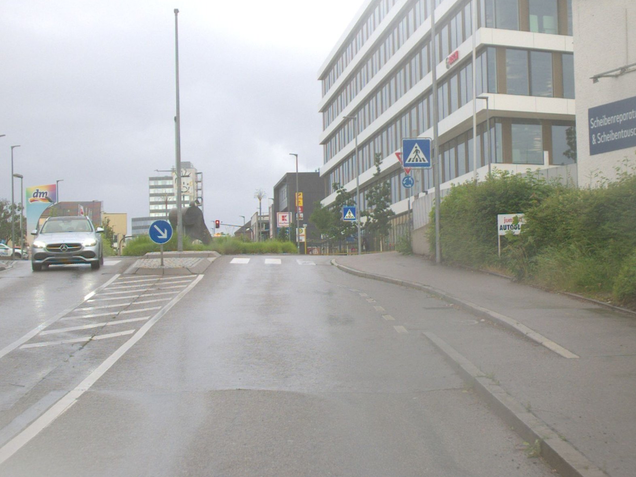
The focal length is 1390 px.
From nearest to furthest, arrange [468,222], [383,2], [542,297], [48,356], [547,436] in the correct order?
[547,436]
[48,356]
[542,297]
[468,222]
[383,2]

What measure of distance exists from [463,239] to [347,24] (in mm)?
6556

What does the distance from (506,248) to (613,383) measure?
1951 centimetres

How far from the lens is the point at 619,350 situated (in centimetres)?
1343

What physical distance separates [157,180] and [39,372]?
70.2 ft

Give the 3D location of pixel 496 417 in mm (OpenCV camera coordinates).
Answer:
(1354, 1347, 10566)

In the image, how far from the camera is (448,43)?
36427 mm

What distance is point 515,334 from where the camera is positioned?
1608cm

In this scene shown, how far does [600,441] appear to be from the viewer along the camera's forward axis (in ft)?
28.4

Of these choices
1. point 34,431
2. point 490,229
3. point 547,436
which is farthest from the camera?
point 490,229

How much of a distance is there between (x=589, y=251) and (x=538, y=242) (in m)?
3.80

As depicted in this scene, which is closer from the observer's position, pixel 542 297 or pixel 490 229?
pixel 542 297

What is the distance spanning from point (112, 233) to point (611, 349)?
22.3 m

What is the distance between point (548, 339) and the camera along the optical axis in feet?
48.4

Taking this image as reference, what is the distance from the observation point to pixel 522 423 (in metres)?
9.58

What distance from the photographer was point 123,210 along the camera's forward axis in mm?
34271

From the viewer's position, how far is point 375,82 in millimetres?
36731

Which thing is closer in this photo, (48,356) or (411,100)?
(48,356)

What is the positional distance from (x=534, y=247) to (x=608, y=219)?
3213 millimetres

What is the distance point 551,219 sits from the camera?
25.5 meters

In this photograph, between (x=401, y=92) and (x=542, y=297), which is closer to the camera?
(x=542, y=297)

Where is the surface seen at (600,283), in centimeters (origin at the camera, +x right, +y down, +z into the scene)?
(433, 69, 2133)

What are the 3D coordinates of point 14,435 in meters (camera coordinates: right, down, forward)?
(-2.11, 1.36, 9.65)
